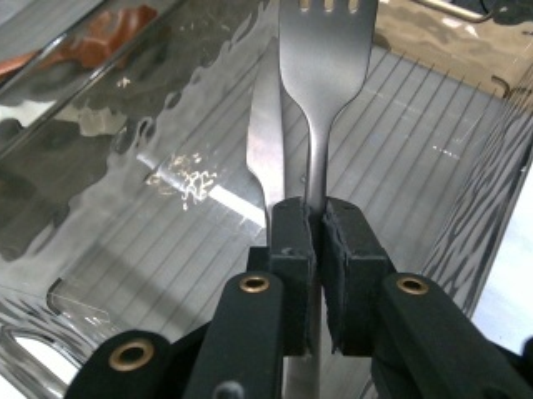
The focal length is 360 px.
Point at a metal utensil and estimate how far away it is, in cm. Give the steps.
Location: (265, 130)
Endpoints: (247, 140), (282, 140)
Size in pixels = 282 - 247 = 35 px
Real size ~ 2.0 cm
Distance = focal length * real size / size in pixels = 360 * 2.0 / 35 = 20.6 cm
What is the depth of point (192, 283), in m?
0.177
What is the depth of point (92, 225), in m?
0.183
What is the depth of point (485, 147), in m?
0.197
